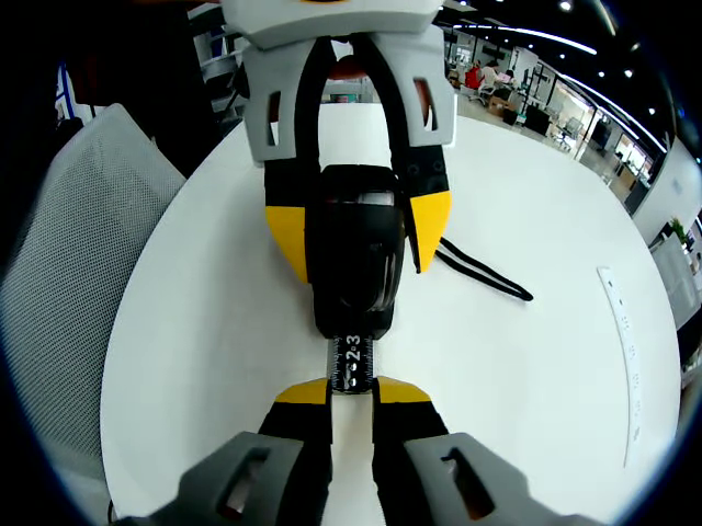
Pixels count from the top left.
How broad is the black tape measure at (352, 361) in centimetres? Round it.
2 cm, roughly.
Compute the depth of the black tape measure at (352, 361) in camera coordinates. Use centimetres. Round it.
The depth is 12 cm.
